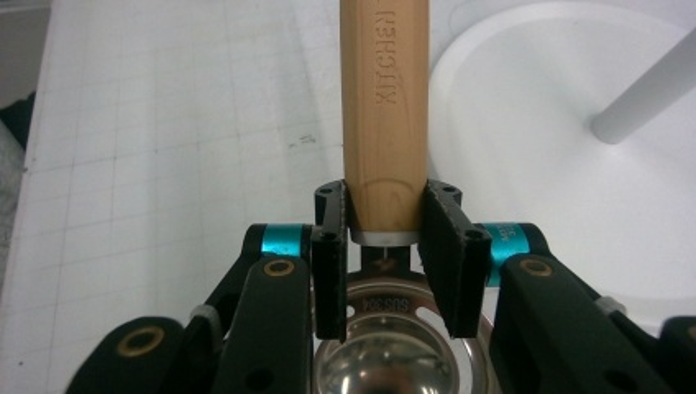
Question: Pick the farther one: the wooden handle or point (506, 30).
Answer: As for the wooden handle and point (506, 30), the farther away is point (506, 30).

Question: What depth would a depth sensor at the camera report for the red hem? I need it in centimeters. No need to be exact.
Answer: I can't see the red hem here.

